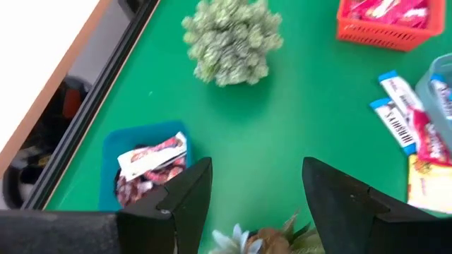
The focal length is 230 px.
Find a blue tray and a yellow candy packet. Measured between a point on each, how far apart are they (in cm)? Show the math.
Blue tray: at (150, 135), depth ~ 35.3 cm
Yellow candy packet: at (429, 175), depth ~ 32.2 cm
Gap across the image ~ 41.0 cm
Depth gap = 35.3 - 32.2 = 3.1 cm
Distance = sqrt(gap across the image**2 + depth gap**2) = sqrt(41.0**2 + 3.1**2) = 41.1 cm
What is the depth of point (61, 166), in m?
0.394
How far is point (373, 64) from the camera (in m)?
0.405
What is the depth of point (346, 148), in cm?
35.5
